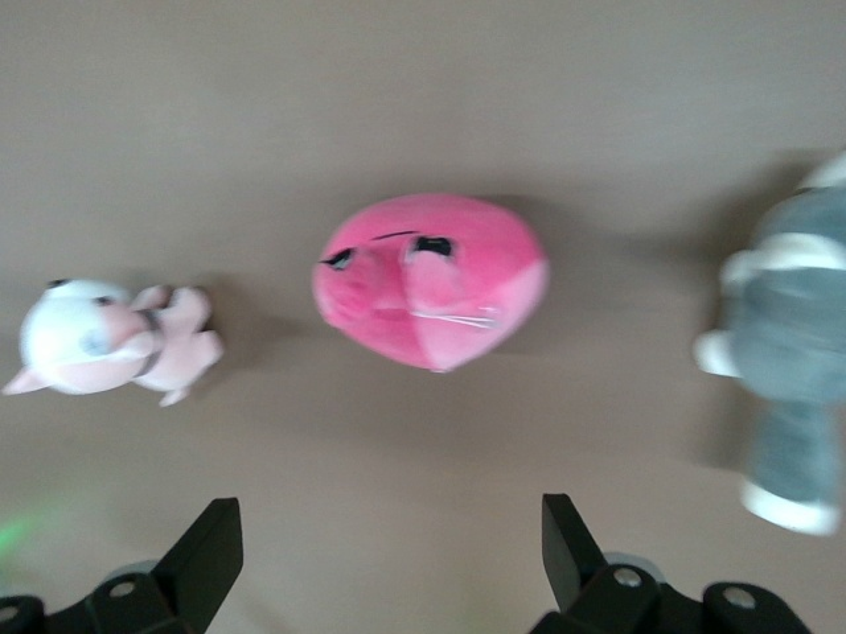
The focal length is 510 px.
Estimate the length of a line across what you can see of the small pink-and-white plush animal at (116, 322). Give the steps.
Physical size ≈ 10.2 cm
Edges: (111, 387), (119, 287)
Apparent size = √((119 - 111)² + (387 - 287)²) = 100 px
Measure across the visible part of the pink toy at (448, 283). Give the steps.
Physical size ≈ 16.2 cm
Edges: (338, 229), (523, 321)
Apparent size = √((523 - 338)² + (321 - 229)²) = 207 px
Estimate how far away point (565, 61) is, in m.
0.426
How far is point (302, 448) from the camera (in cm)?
63.2
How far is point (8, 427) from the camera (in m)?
0.789
